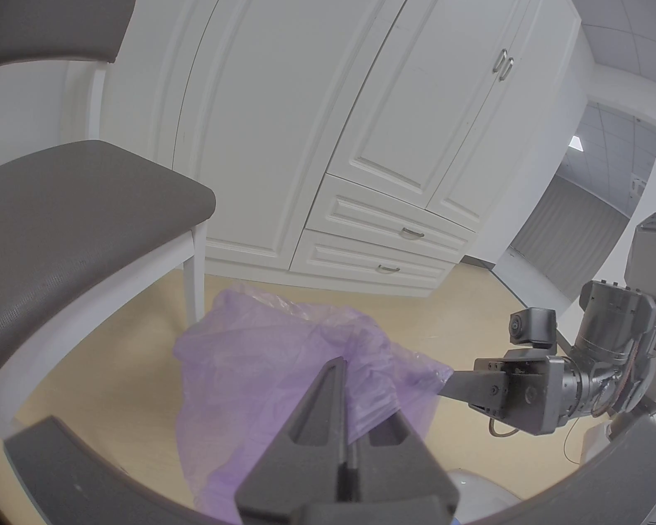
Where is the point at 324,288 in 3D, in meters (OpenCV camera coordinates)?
(-0.015, 0.107, 0.876)

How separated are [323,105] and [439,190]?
0.49 metres

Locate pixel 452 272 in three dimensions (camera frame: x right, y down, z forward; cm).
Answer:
(100.6, 8.7, 157.5)

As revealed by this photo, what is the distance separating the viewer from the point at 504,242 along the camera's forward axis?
73.86 inches

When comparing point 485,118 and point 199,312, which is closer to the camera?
point 199,312

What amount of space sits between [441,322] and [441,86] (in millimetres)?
1000

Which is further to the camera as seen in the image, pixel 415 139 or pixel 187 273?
pixel 415 139

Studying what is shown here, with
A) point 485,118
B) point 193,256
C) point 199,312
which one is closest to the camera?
point 193,256

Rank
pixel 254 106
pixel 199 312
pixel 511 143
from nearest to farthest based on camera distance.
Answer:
pixel 199 312, pixel 254 106, pixel 511 143

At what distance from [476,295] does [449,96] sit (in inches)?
55.79

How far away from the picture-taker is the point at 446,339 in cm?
88.8

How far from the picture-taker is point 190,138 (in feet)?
1.41

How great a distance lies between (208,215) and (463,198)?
2.812ft

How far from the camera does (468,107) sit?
0.49m

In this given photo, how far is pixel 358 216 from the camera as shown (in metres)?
0.68

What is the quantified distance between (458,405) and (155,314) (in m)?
1.03

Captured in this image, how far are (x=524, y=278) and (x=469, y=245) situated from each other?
119.99 inches

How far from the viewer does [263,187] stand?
558 mm

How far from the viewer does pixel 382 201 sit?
65.8cm

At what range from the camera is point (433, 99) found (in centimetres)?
47.3

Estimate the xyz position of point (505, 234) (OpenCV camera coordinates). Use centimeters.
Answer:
(184.3, -27.3, 179.7)

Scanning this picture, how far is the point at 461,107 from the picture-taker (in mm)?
495

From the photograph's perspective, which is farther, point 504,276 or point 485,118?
point 504,276
